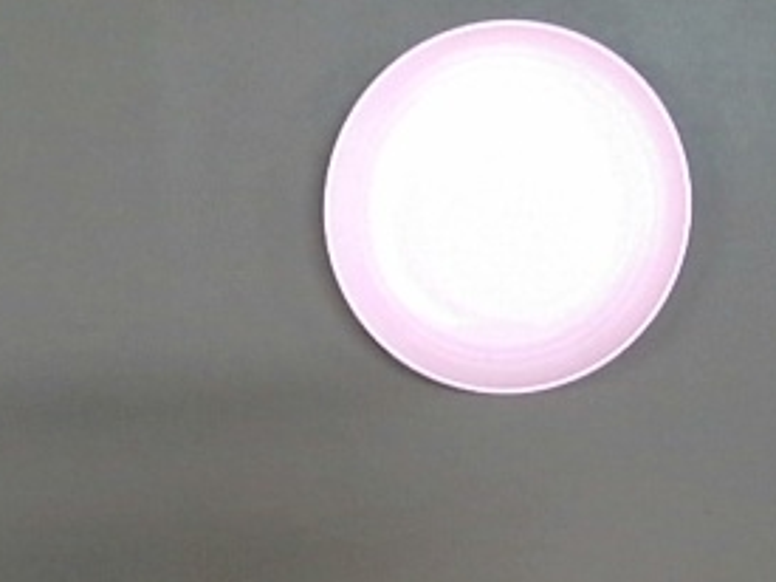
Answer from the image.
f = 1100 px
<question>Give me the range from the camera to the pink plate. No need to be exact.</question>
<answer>60 centimetres.</answer>
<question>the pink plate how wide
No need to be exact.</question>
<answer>20 centimetres.</answer>
